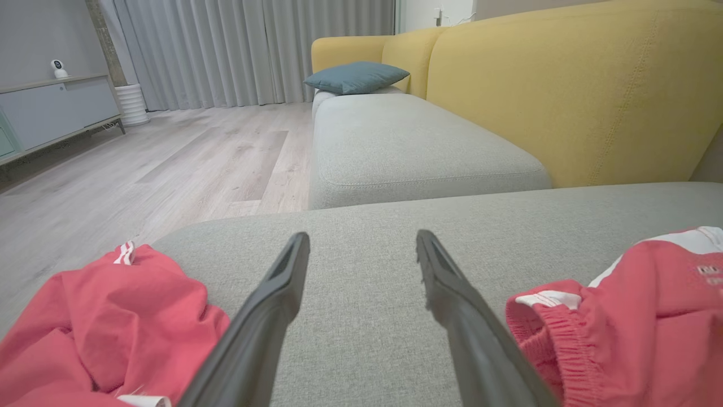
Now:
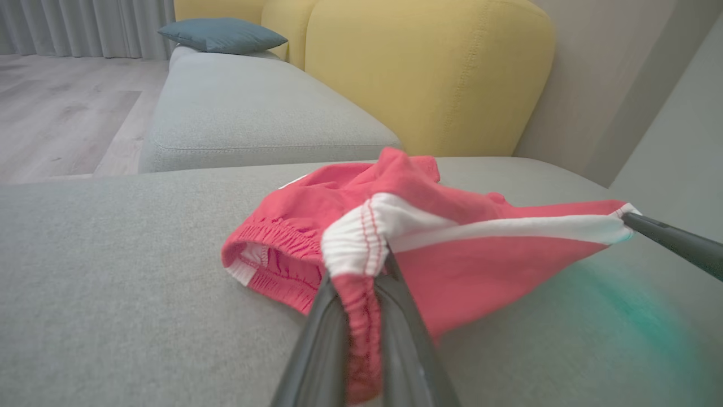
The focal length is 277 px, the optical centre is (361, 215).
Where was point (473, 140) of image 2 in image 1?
[640, 163]
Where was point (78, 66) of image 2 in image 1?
[242, 114]
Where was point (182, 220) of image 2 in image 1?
[380, 252]
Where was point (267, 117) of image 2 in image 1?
[411, 152]
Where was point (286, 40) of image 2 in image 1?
[408, 74]
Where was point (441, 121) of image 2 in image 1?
[598, 144]
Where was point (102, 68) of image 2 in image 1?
[259, 113]
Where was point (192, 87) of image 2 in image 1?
[342, 130]
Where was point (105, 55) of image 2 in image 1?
[259, 103]
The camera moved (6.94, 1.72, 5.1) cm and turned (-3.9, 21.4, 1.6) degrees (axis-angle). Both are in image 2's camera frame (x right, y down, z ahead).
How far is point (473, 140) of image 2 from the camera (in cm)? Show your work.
In image 1: (640, 163)
Lens distortion: too large to triangulate
Estimated depth ~ 67.3 cm
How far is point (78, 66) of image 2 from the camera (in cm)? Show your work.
In image 1: (242, 114)
Lens distortion: too large to triangulate
Estimated depth ~ 213.0 cm
